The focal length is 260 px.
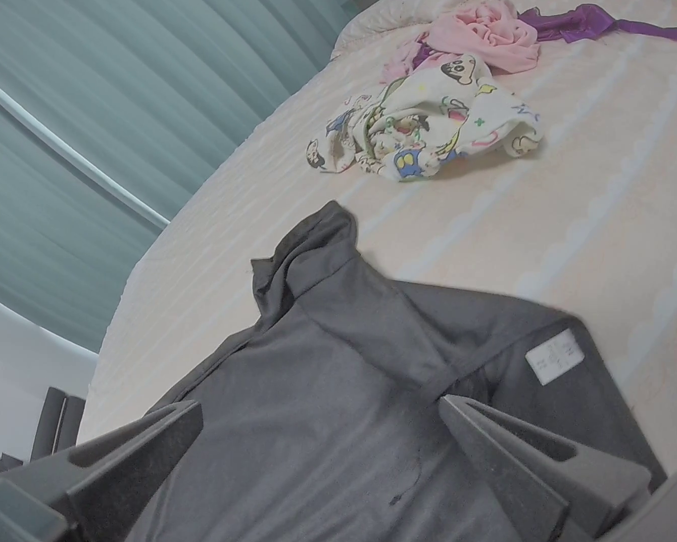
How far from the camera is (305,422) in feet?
0.613

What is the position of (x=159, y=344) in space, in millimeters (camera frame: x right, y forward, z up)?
(-359, 445, -148)

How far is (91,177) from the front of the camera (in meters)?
1.056

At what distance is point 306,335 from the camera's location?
0.233 metres

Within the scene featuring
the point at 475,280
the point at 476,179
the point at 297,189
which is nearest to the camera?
the point at 475,280

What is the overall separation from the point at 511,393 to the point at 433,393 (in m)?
0.046

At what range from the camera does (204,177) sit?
136.0 cm

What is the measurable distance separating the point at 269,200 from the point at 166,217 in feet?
4.370

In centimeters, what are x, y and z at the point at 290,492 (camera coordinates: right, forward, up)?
(-3.3, 15.7, -16.6)

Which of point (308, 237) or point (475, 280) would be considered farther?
point (308, 237)

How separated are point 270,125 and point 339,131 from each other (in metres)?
0.701

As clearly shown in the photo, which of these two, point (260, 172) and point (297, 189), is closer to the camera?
point (297, 189)

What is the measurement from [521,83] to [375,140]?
21.2 centimetres

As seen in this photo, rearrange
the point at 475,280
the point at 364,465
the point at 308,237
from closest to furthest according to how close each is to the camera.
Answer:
the point at 364,465
the point at 475,280
the point at 308,237

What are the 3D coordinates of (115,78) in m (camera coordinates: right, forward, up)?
(-1.100, 0.848, 0.989)

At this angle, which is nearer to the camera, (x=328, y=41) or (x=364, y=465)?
(x=364, y=465)

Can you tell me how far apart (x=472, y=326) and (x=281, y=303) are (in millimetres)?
178

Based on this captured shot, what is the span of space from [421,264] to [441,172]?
11.0 cm

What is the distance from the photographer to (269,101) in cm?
125.1

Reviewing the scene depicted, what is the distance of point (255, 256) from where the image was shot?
0.383m

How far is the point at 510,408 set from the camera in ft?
0.401

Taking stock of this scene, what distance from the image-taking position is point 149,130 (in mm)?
1083

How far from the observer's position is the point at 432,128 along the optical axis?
0.236 m
